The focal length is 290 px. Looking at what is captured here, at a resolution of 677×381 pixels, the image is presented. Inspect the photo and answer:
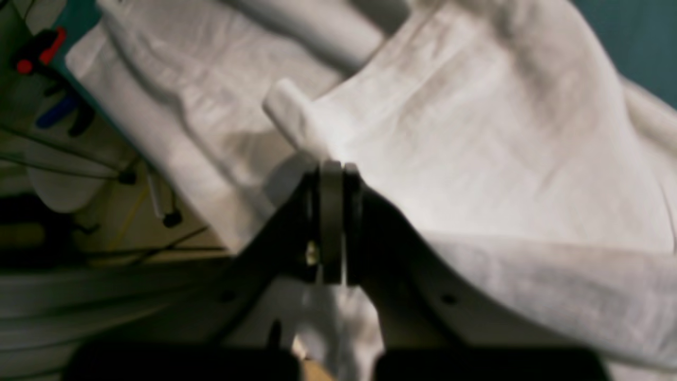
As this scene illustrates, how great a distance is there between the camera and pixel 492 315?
5.5 centimetres

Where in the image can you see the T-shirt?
[476, 133]

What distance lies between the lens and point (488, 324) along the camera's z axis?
53mm

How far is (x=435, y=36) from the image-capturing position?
21.8 cm

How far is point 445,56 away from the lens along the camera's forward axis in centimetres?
21.4

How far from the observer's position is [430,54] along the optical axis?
21.5 cm

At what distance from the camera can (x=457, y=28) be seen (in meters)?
0.217

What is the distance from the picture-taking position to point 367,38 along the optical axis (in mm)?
237
